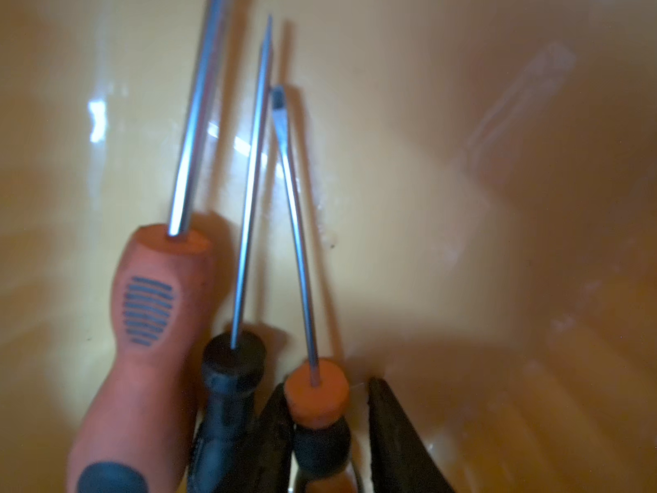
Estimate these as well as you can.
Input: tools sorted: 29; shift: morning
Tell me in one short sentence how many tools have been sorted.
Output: 29 tools have been sorted.
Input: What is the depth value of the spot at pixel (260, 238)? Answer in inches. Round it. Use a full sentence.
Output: The z-distance from the camera to the spot at pixel (260, 238) is 3in.
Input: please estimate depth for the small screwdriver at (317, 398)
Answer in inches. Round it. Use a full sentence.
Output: The image puts the small screwdriver at (317, 398) at a depth of 3in.
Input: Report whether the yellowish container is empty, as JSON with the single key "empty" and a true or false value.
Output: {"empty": false}
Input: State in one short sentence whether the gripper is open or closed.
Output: The gripper is open.
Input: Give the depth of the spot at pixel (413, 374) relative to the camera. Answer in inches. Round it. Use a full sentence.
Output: The distance from the camera to the spot at pixel (413, 374) is 4in.
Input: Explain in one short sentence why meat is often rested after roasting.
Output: Resting helps the meat keep its juices when it is cut.
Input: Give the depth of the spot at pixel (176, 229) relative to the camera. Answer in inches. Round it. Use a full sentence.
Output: Relative to the camera, the spot at pixel (176, 229) sits at a depth of 3in.
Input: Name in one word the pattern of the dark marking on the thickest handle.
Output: Stripes
